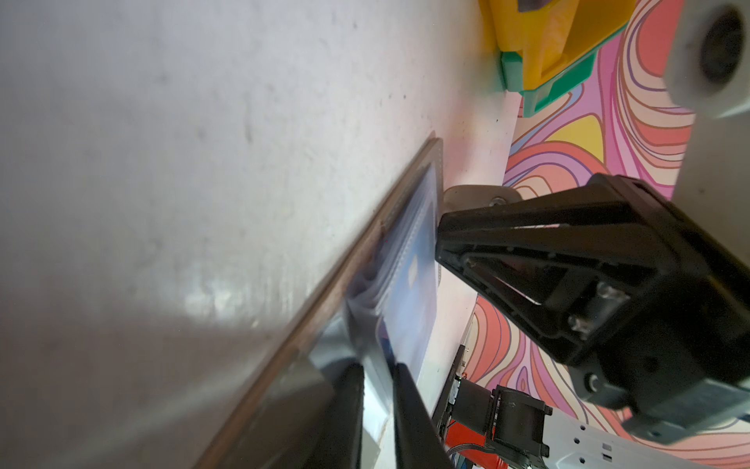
**Determine if the end effector, advanced 30cm along its pointing direction, would still be short of the yellow bin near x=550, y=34. (yes/no)**
No

**how far up or down should you move the gripper, in its own frame, to line up on the yellow bin? [centimeters] Tell me briefly.**
Around 11.3cm up, I think.

**If the gripper were to line up with the yellow bin, would it shift left or right? Tell me briefly.**
Right.

